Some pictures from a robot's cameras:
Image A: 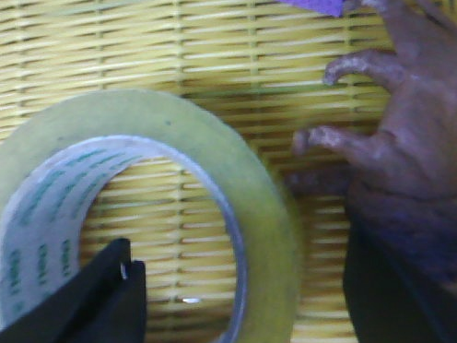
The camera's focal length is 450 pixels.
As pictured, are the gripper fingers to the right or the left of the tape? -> right
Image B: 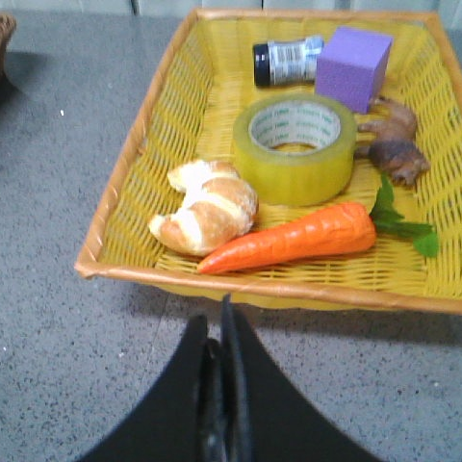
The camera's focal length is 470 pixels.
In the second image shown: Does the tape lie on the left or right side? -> right
